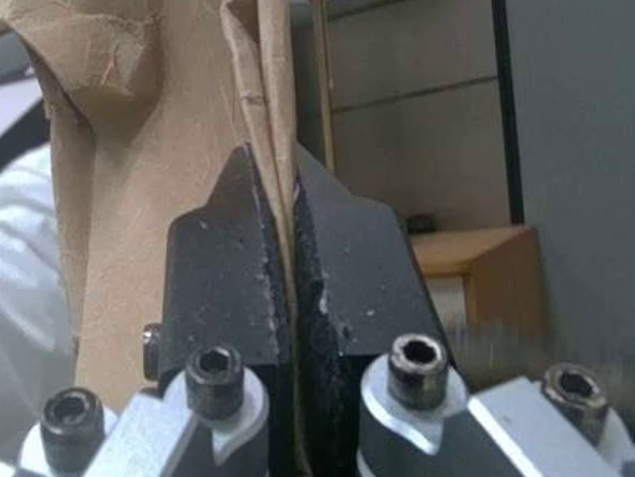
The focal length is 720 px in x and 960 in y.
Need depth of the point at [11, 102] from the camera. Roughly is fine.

101 centimetres

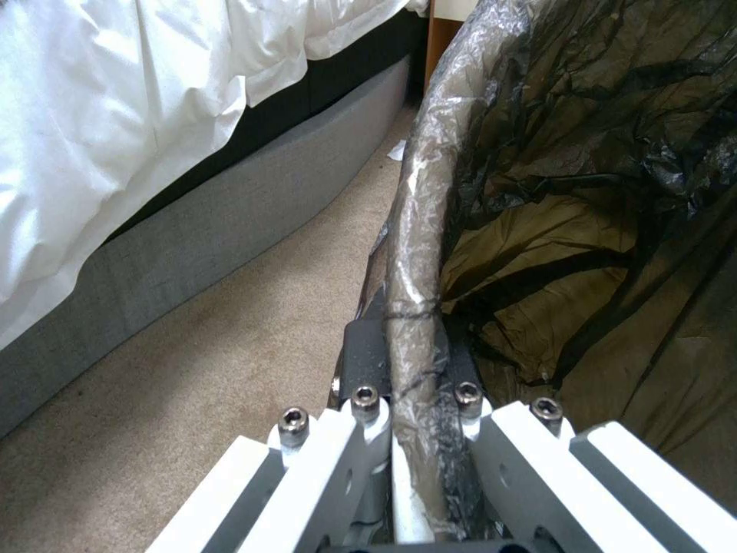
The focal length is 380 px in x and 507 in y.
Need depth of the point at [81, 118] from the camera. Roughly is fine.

39 centimetres

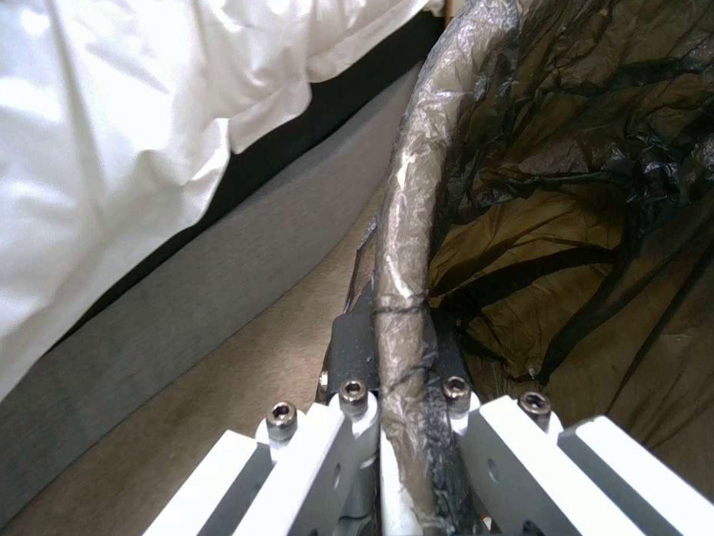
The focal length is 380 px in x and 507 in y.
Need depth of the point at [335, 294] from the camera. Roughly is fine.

75 centimetres

